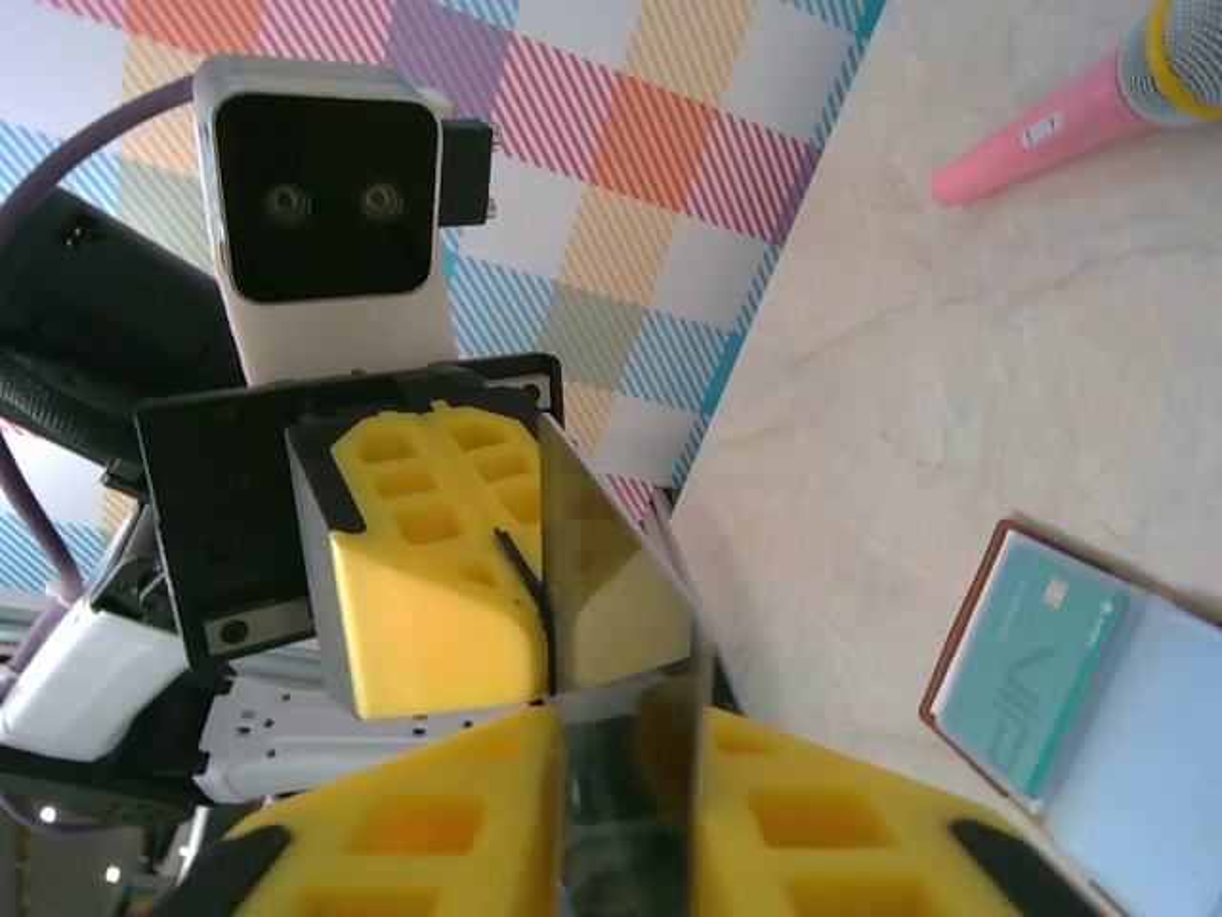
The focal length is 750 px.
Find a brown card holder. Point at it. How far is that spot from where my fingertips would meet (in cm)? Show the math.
Where the fingertips would meet: at (614, 744), depth ≈ 9.3 cm
Brown card holder: at (965, 640), depth ≈ 33.4 cm
Forward = object depth - fingertip depth = 33.4 - 9.3 = 24.1 cm
Right of the fingertips ≈ 16.1 cm
Down from the fingertips ≈ 4.6 cm
Distance = √(forward² + right² + down²) = √(24.1² + 16.1² + 4.6²) = 29.3 cm
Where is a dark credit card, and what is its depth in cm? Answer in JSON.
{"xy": [611, 554], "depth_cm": 7.7}
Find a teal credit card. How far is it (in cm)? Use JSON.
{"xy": [1032, 660], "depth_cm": 29.8}
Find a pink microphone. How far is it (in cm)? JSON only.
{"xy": [1070, 106], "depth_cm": 31.0}
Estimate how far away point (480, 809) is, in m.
0.067
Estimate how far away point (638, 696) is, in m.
0.075
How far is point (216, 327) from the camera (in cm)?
21.7
